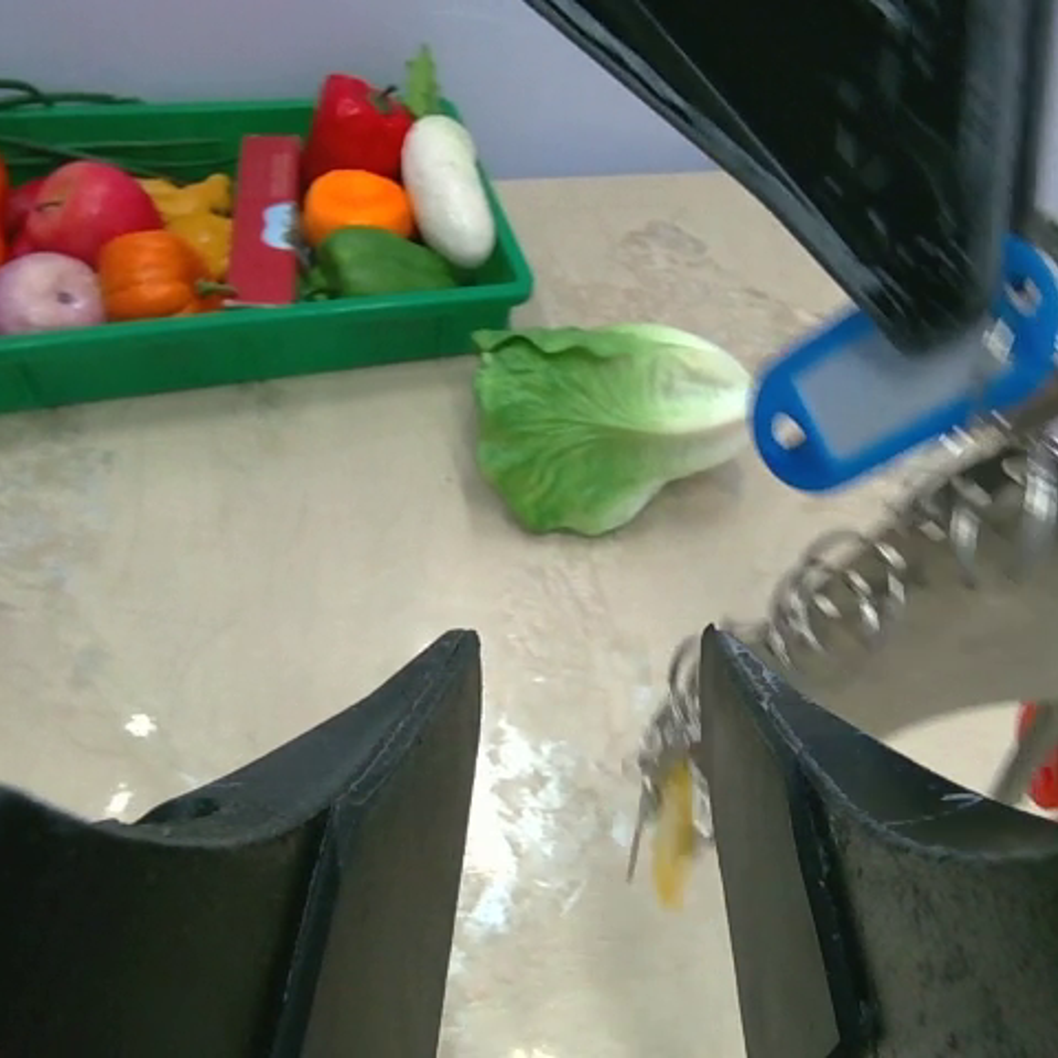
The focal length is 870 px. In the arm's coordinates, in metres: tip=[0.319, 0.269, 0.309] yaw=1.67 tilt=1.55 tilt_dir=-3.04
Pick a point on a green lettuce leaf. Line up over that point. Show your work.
Green lettuce leaf: pixel (609, 413)
Spot straight below the gripper: (483, 996)
Error right in the picture ~ 0.042 m
Error up in the picture ~ 0.284 m
Picture right, in the arm's axes = (cos(yaw), sin(yaw)) = (cos(1.67), sin(1.67)) = (-0.099, 0.995)
Picture up, in the arm's axes = (-sin(yaw), cos(yaw)) = (-0.995, -0.099)
Move = error right * picture right + error up * picture up = 0.042 * (-0.099, 0.995) + 0.284 * (-0.995, -0.099) = (-0.287, 0.014) m
New position = tip + move = (0.319, 0.269) + (-0.287, 0.014) = (0.032, 0.283) m
Distance to move = sqrt((-0.287)**2 + 0.014**2) = 0.287 m
Already lined up (within 0.02 m)? 0.287 >= 0.02, so no
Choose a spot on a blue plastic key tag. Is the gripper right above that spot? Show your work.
Blue plastic key tag: pixel (865, 402)
Spot straight below the gripper: (483, 996)
Error right in the picture ~ 0.031 m
Error up in the picture ~ 0.012 m
Picture right, in the arm's axes = (cos(yaw), sin(yaw)) = (cos(1.67), sin(1.67)) = (-0.099, 0.995)
Picture up, in the arm's axes = (-sin(yaw), cos(yaw)) = (-0.995, -0.099)
Move = error right * picture right + error up * picture up = 0.031 * (-0.099, 0.995) + 0.012 * (-0.995, -0.099) = (-0.015, 0.030) m
New position = tip + move = (0.319, 0.269) + (-0.015, 0.030) = (0.304, 0.299) m
Distance to move = sqrt((-0.015)**2 + 0.030**2) = 0.034 m
Lined up (within 0.02 m)? 0.034 >= 0.02, so no
